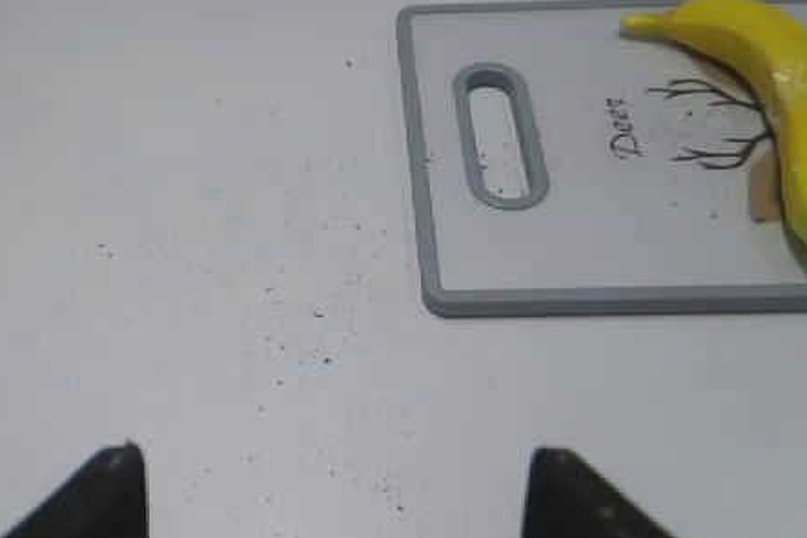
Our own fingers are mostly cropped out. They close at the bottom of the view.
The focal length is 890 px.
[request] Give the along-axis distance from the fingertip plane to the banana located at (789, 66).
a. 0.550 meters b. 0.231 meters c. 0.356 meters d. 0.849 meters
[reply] c.
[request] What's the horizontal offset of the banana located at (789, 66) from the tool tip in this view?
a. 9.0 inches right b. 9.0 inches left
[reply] a.
